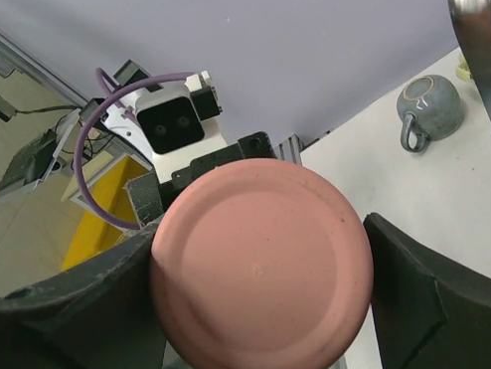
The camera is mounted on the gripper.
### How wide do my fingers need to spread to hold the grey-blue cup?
0.097 metres

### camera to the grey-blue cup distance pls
0.600 metres

